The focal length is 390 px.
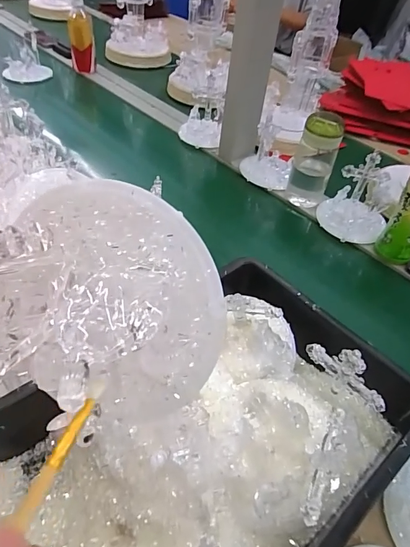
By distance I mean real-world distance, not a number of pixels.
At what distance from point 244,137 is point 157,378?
0.77 meters

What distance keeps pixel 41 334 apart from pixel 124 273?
2.18 inches

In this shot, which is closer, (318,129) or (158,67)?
(318,129)

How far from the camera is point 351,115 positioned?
1.05 metres

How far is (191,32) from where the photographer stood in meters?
1.02

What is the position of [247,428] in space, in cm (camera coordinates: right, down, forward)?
(4.1, 14.8, 36.9)

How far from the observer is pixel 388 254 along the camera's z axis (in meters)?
0.66

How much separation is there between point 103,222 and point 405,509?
409 millimetres

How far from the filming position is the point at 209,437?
0.32m

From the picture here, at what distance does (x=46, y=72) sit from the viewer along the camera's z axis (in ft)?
3.67

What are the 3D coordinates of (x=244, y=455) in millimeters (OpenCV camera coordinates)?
(36, 168, 357)

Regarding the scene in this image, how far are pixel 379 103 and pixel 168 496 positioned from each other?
108.1 centimetres

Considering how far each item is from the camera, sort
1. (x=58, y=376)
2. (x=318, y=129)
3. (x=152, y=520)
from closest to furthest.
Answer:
(x=58, y=376), (x=152, y=520), (x=318, y=129)

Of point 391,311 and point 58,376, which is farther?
point 391,311

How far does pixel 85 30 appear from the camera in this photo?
1074mm

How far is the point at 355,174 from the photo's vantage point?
2.326ft

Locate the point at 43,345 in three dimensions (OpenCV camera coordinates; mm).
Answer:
(-84, 37, 201)

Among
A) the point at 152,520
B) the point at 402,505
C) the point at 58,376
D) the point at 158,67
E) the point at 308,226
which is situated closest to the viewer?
the point at 58,376

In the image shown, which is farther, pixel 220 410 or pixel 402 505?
pixel 402 505

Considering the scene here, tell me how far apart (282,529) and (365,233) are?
525mm

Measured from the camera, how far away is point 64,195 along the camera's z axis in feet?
0.64

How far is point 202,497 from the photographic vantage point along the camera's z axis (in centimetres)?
31.9
